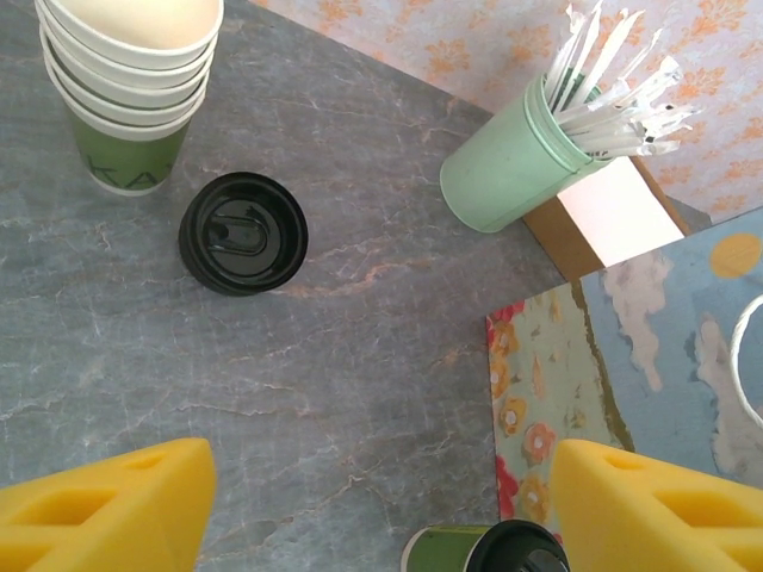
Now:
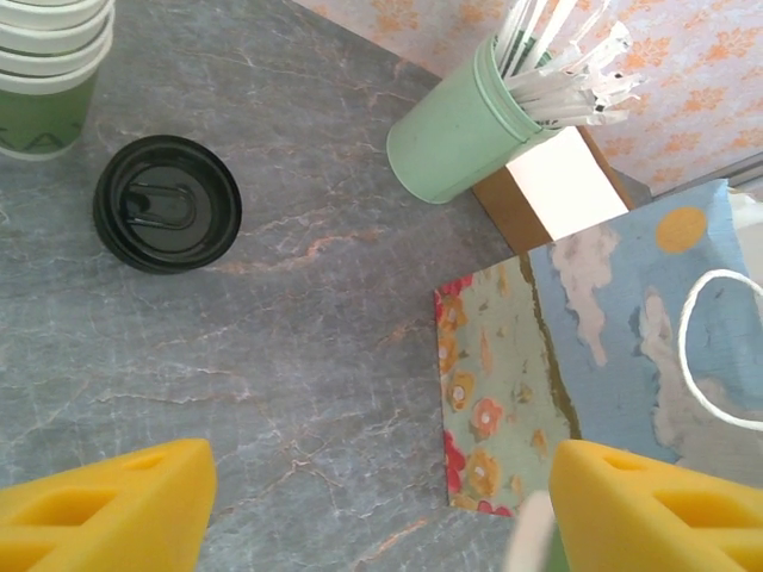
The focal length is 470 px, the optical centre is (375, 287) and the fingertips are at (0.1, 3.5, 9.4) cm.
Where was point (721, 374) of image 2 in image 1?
out of view
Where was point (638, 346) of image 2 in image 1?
[694, 371]
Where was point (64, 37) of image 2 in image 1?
[169, 94]
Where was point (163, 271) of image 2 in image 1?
[238, 293]
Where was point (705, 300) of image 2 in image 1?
[759, 323]
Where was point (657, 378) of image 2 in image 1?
[715, 404]
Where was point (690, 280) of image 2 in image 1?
[745, 304]
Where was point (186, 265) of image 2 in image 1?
[258, 287]
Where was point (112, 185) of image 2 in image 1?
[198, 216]
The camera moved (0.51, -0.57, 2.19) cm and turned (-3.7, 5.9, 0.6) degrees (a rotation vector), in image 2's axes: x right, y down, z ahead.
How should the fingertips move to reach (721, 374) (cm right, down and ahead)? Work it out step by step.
Same point in image 1: out of view, so can't triangulate
Depth ≈ 25.1 cm
Right of the camera ≈ 18.7 cm
Down from the camera ≈ 4.7 cm
Offset = (right, down, depth) - fingertips = (18.7, 4.7, 25.1) - (0.1, 3.5, 9.4) = (18.6, 1.2, 15.7) cm
If I closed now, would that point be between the fingertips? no
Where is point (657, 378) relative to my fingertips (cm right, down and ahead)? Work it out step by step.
Same point in image 1: (715, 404)
Lens distortion: small
Corrected for the turn = (715, 404) rotated by (3.7, -5.9, -0.6) degrees = (643, 363)
Shift in y = 363 - 378 = -15 px
Pixels from centre = 363 - 287 = 76 px
Depth = (focal length × move down - pixels from centre × move ahead) / shift = (470 × (-0.57) - 76 × 2.19) / (-15) = (-267.9 - 166.44) / (-15) = -434.34 / (-15) = 29.0 cm
Right of the camera ≈ 17.6 cm
Down from the camera ≈ 5.7 cm
Offset = (right, down, depth) - fingertips = (17.6, 5.7, 29.0) - (0.1, 3.5, 9.4) = (17.5, 2.2, 19.6) cm
If I closed now, would that point be between the fingertips? no
